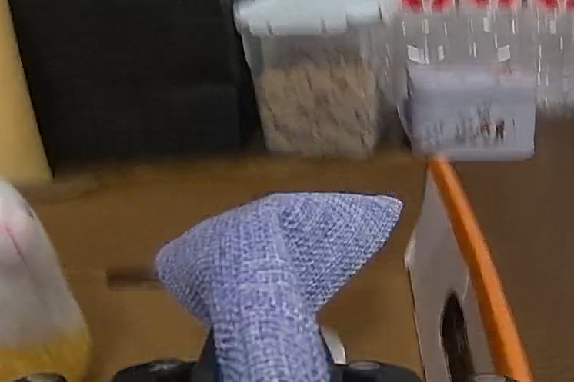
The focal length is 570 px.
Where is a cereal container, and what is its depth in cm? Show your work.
Pixel: (317, 46)
Edges: (251, 71), (385, 71)
Size in pixels = 385 - 251 = 134 px
Actual size ≈ 10.5 cm
Depth = focal length · actual size / size in pixels = 570 · 10.5 / 134 = 44.7 cm
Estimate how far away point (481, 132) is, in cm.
42.7
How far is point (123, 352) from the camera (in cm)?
27.6
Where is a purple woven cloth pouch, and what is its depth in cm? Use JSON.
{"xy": [253, 272], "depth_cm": 12.4}
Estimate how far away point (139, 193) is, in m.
0.370
